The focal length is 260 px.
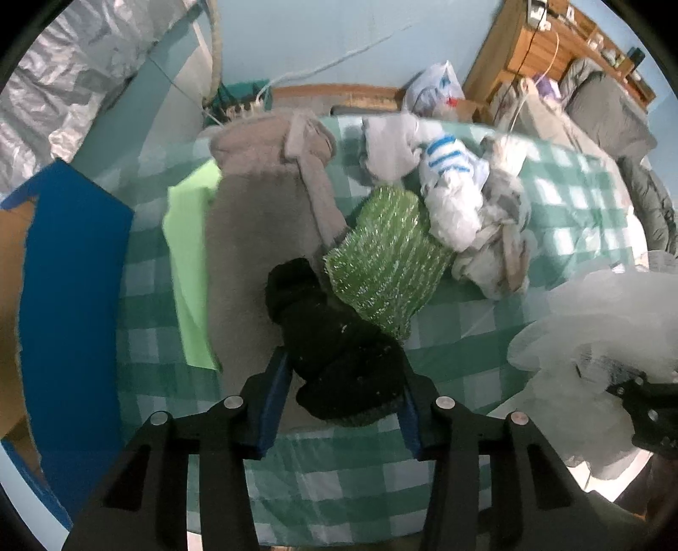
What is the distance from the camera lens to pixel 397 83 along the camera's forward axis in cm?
95.8

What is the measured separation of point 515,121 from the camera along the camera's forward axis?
25.21 inches

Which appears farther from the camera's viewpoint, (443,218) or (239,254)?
(443,218)

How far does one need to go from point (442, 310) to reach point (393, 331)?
0.054m

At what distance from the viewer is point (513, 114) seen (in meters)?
0.632

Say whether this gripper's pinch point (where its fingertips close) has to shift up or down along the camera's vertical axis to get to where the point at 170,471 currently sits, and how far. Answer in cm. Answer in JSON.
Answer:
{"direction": "down", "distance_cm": 1.6}

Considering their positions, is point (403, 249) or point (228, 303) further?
point (403, 249)

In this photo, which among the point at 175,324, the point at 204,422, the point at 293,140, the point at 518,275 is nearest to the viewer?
the point at 204,422

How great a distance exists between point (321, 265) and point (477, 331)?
0.131 m

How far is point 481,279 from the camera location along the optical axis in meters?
0.164

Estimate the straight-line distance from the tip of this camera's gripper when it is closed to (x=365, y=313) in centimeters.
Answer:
2.9

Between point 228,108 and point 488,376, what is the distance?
4.239 ft

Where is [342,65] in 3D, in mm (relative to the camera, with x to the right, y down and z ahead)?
(20, -983, 861)

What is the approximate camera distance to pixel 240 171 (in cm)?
13.6

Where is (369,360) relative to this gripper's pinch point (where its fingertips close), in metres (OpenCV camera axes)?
(0.013, -0.003, -0.026)

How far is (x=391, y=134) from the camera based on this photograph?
15.2 centimetres

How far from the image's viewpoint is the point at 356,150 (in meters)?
0.201

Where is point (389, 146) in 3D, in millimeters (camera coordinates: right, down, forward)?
(34, -91, 153)

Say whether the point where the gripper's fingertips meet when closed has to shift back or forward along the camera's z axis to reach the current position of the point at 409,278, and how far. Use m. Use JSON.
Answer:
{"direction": "forward", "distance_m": 0.032}

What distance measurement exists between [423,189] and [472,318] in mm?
105

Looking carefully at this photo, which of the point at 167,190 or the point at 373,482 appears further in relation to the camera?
the point at 167,190

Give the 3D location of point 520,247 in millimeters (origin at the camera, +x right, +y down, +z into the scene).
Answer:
(137, -28, 158)

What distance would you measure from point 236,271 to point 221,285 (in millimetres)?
13

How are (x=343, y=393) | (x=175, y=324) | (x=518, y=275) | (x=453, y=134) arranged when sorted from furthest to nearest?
(x=453, y=134) → (x=175, y=324) → (x=518, y=275) → (x=343, y=393)

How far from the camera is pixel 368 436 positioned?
0.164 metres

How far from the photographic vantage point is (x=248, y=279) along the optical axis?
0.137 m

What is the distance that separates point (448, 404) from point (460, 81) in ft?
4.705
